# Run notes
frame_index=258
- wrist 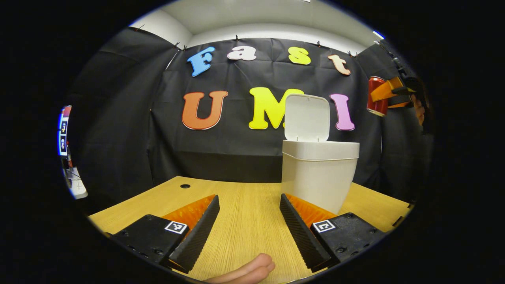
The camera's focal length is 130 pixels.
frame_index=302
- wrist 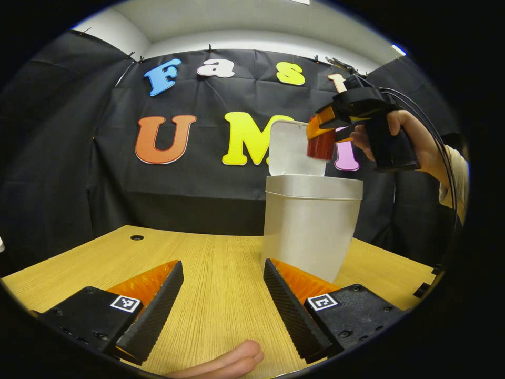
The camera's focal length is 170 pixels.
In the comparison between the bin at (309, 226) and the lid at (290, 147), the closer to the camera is the bin.
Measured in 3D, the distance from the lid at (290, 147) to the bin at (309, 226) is 258 mm.
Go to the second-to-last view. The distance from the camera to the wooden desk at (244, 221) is 312 mm.
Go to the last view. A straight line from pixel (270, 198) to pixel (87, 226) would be 843 mm long.
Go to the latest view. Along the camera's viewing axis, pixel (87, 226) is 491 mm out.
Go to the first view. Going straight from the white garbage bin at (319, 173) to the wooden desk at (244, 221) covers 260 mm.
